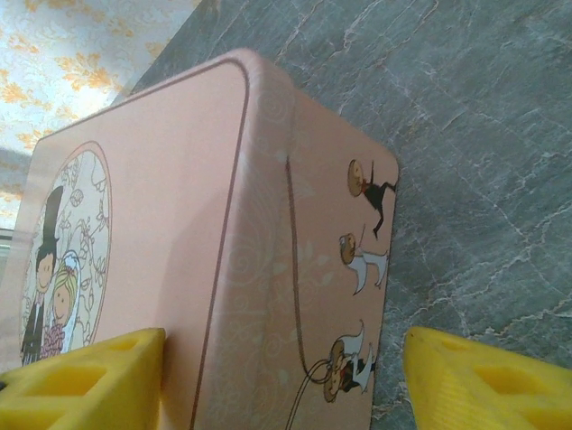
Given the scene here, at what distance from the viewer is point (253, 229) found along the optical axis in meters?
0.09

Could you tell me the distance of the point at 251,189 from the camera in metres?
0.09

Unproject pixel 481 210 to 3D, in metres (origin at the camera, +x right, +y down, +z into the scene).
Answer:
(0.070, -0.001, 0.126)

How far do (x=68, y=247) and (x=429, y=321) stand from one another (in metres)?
0.16

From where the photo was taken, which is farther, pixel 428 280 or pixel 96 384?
pixel 428 280

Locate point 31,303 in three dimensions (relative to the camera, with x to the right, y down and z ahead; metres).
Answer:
(-0.133, 0.046, 0.184)

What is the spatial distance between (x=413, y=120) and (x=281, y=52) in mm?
108

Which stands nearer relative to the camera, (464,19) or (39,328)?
(464,19)

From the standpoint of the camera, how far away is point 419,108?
0.15 m

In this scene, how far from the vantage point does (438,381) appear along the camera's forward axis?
7.8 cm

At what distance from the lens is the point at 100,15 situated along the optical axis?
0.33m

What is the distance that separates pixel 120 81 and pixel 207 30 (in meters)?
0.17

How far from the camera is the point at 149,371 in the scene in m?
0.08

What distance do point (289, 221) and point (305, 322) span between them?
0.03 metres

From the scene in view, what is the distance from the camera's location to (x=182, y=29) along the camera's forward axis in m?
0.32

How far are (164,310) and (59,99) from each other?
42.1 cm

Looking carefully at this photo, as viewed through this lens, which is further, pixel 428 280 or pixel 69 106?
pixel 69 106

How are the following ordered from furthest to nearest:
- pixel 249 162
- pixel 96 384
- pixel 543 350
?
pixel 543 350, pixel 249 162, pixel 96 384

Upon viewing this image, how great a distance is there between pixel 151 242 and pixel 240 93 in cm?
5.2

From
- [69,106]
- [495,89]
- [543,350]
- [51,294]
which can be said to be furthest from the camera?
[69,106]

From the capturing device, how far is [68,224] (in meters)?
0.17

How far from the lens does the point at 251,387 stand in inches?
3.31

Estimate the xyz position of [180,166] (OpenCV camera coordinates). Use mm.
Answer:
(-31, -14, 102)
